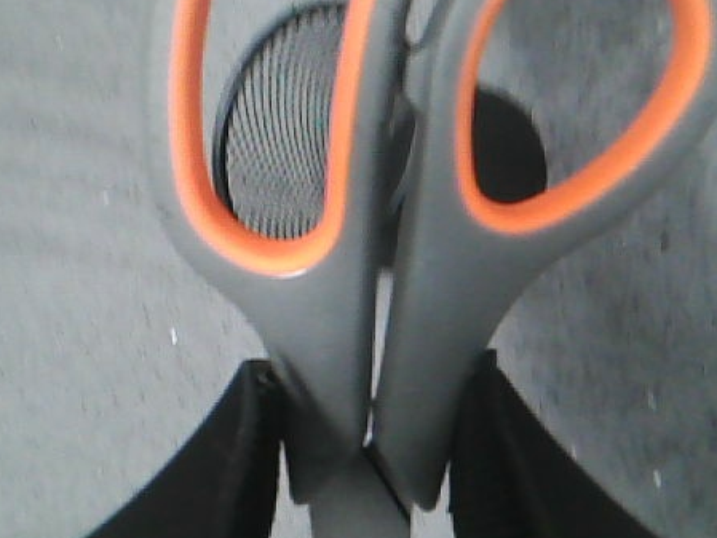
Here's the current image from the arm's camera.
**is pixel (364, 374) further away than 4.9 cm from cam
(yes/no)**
yes

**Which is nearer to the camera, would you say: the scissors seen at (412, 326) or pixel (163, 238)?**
the scissors seen at (412, 326)

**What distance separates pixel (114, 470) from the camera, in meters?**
0.450 m

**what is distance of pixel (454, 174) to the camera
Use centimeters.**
10.1 cm

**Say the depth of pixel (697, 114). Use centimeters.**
10.8 cm

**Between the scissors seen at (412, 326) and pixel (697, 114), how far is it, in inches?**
1.9 in

